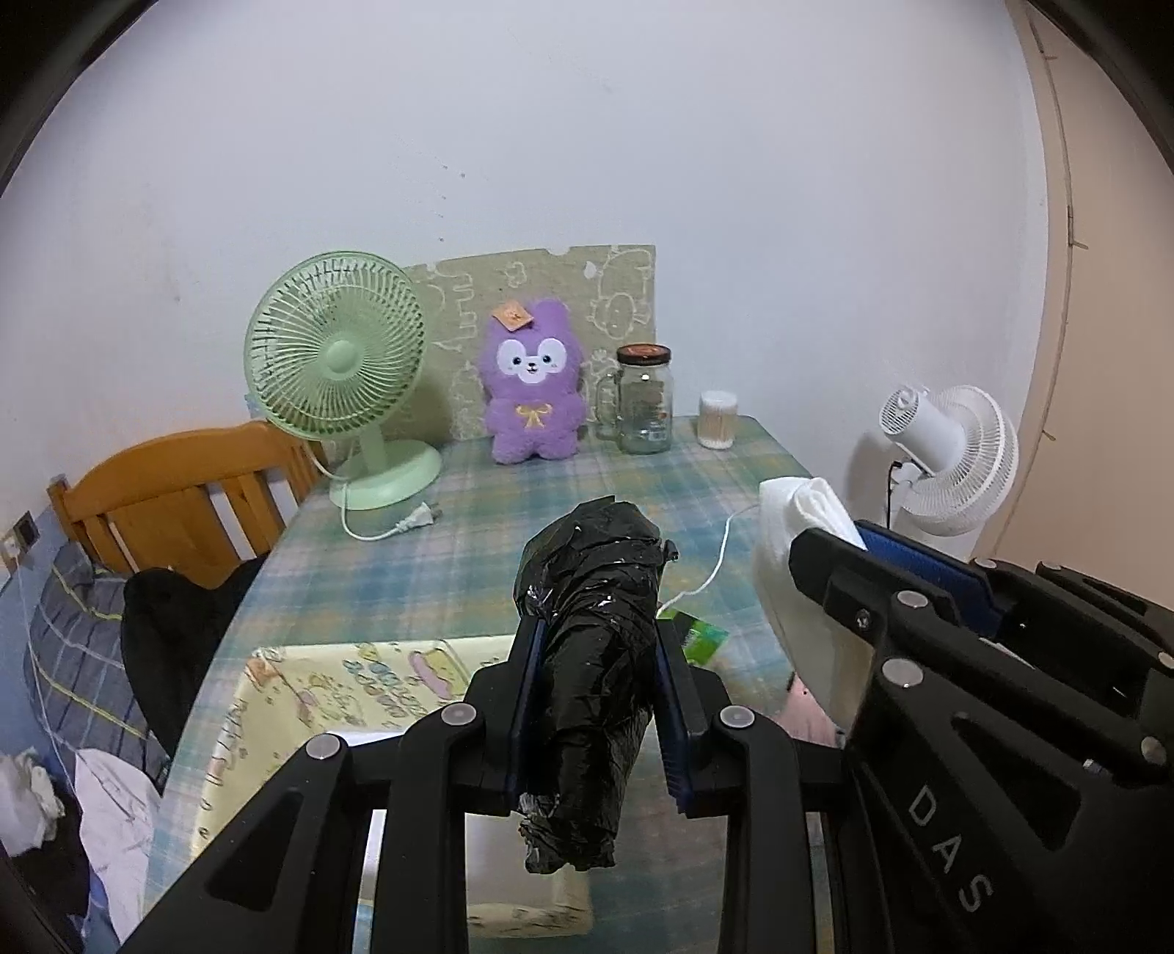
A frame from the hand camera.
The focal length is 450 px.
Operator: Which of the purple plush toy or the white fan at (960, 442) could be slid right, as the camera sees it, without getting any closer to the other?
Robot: the white fan
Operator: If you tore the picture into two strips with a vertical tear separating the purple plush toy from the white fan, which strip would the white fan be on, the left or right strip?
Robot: right
